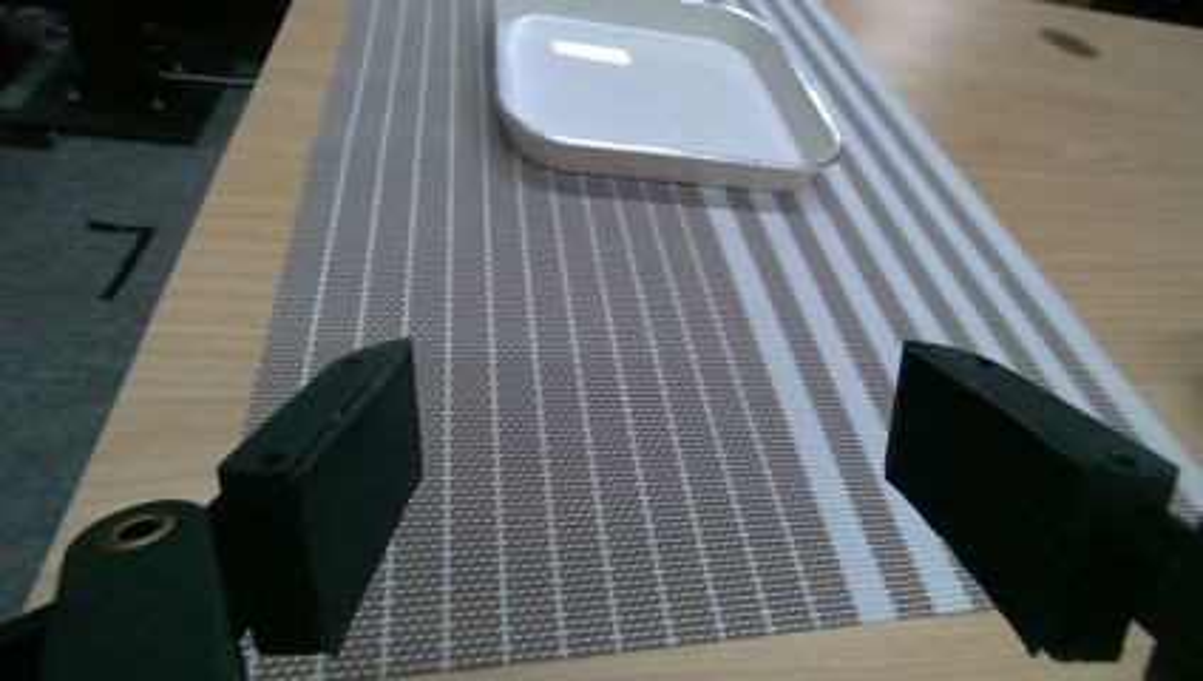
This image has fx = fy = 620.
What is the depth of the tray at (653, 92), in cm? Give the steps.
Actual span ≈ 15.2 cm
Opposite edges: (496, 73), (821, 106)
Span in the image = √((821 − 496)² + (106 − 73)²) = 327 px
Depth = focal length × actual span / span in the image = 620 × 15.2 / 327 = 28.8 cm
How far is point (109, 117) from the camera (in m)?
1.146
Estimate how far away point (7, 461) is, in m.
0.751
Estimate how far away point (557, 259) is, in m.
0.215
